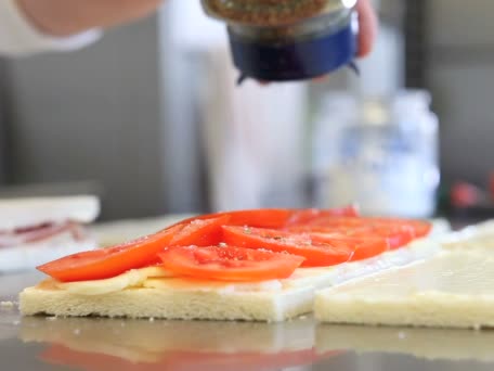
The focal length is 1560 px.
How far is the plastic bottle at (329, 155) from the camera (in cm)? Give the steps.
Opposite edges: (333, 91), (332, 207)
Physical size ~ 11.3 cm
Apparent size = sqrt((333 - 332)**2 + (207 - 91)**2) = 116 px
Depth = focal length * physical size / apparent size = 1560 * 11.3 / 116 = 152.0 cm
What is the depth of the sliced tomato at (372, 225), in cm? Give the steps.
Opposite edges: (307, 223), (431, 230)
Physical size ~ 5.5 cm
Apparent size = sqrt((431 - 307)**2 + (230 - 223)**2) = 124 px
Depth = focal length * physical size / apparent size = 1560 * 5.5 / 124 = 69.2 cm
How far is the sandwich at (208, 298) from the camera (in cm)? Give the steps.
Opposite edges: (21, 312), (439, 247)
Physical size ~ 15.8 cm
Apparent size = sqrt((439 - 21)**2 + (312 - 247)**2) = 423 px
Depth = focal length * physical size / apparent size = 1560 * 15.8 / 423 = 58.3 cm
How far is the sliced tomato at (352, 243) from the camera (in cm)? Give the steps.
Opposite edges: (310, 233), (385, 240)
Physical size ~ 3.1 cm
Apparent size = sqrt((385 - 310)**2 + (240 - 233)**2) = 75 px
Depth = focal length * physical size / apparent size = 1560 * 3.1 / 75 = 64.5 cm
